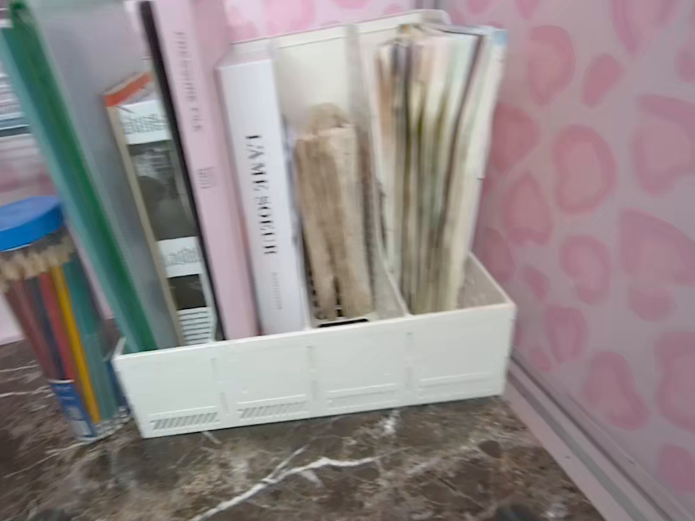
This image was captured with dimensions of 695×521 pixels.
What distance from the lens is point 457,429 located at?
0.380 m

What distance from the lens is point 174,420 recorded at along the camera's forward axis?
14.44 inches

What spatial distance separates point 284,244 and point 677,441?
0.340m

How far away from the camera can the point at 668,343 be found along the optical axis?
0.374m

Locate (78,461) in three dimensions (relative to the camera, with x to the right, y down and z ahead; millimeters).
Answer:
(-243, 169, 349)

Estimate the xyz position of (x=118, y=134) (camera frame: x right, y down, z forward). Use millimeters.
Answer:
(-175, -89, 311)

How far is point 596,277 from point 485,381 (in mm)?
130

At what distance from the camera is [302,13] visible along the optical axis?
516 millimetres

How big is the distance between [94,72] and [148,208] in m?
0.100

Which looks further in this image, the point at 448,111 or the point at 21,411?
the point at 21,411

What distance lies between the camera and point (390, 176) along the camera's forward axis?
39.0 centimetres

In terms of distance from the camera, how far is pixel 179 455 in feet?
1.169

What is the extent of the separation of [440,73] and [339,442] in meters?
0.285

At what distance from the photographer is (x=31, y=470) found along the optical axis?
342 mm

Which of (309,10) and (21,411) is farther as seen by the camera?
(309,10)

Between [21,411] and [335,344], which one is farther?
[21,411]

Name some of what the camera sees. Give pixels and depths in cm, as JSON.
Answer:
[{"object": "file rack", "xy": [330, 377], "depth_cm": 37.2}]

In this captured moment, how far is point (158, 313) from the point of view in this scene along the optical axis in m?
0.356
